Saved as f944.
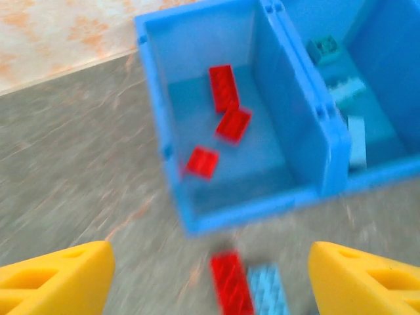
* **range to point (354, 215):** 30 centimeters
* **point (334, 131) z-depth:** 22 centimeters
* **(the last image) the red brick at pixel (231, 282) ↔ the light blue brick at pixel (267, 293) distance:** 4 centimeters
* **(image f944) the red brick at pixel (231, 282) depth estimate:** 27 centimeters
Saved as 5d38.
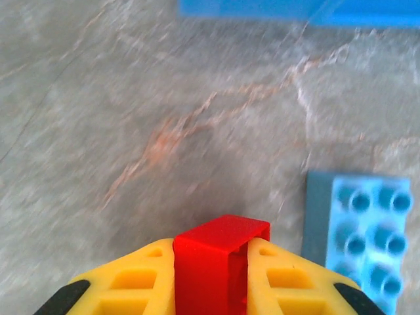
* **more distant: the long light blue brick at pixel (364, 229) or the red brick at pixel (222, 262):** The long light blue brick
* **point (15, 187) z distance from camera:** 10 centimeters
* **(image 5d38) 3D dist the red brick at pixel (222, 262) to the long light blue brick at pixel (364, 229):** 6 centimeters
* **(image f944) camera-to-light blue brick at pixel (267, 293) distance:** 26 centimeters
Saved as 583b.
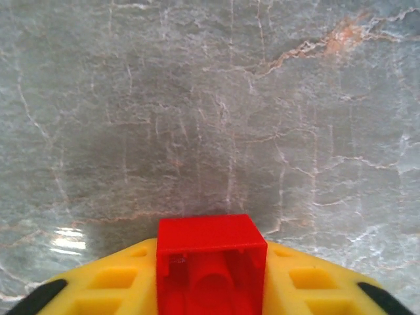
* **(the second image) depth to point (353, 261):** 10 centimeters
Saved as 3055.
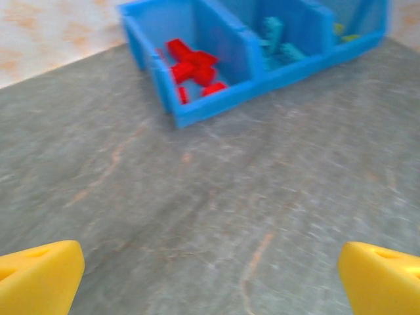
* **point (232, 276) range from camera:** 31 centimeters
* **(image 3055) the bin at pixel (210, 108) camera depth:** 41 centimeters
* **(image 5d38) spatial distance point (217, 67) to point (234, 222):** 6 centimeters
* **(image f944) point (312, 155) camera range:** 25 centimeters
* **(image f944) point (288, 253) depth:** 29 centimeters
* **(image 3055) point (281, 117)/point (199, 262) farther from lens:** Point (281, 117)
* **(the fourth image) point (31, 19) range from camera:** 47 centimeters
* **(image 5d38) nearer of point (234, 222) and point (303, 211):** Point (234, 222)
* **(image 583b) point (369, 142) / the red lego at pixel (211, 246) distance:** 8 centimeters
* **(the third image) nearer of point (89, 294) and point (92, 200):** Point (89, 294)
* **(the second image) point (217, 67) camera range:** 10 centimeters
